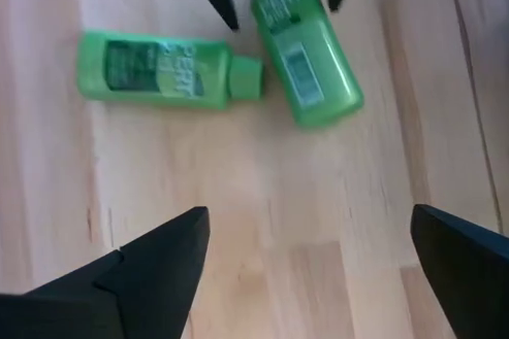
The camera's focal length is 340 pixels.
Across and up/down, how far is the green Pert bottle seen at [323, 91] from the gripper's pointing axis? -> right 7 millimetres / up 33 millimetres
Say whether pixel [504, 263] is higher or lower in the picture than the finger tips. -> lower
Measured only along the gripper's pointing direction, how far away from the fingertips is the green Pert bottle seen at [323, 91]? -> 73 millimetres
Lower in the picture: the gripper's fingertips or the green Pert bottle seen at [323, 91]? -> the gripper's fingertips
